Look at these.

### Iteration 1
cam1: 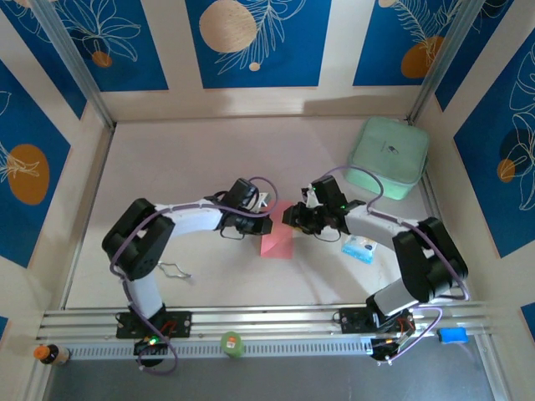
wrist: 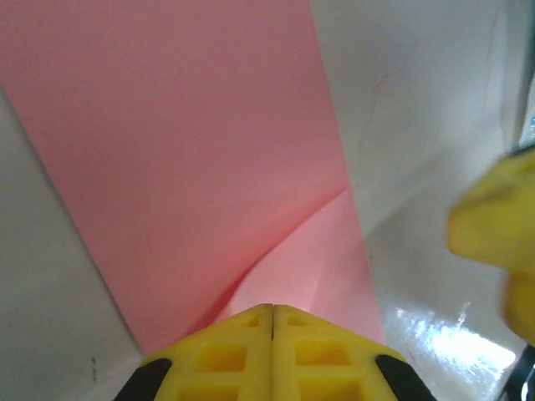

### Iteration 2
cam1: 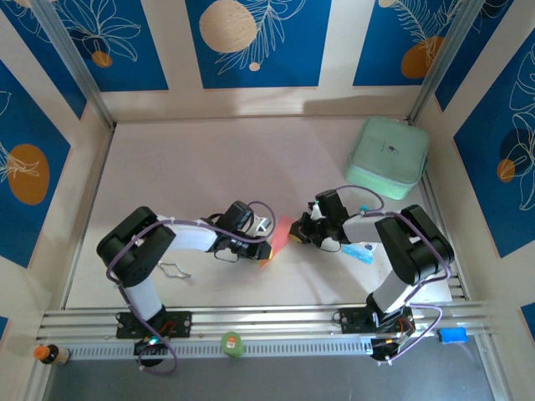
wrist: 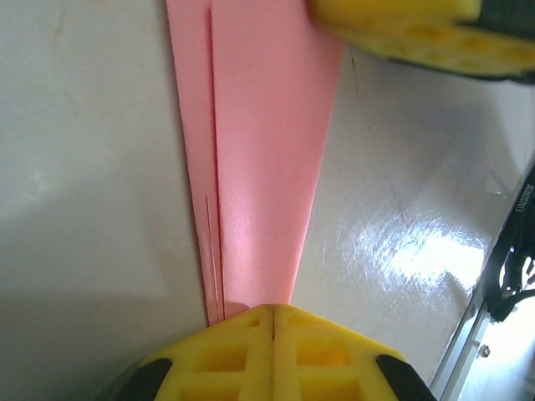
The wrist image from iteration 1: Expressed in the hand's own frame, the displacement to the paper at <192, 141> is 0.025 m to the left, 0.044 m up and 0.029 m forward.
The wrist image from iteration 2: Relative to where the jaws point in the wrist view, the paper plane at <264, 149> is 0.047 m up.
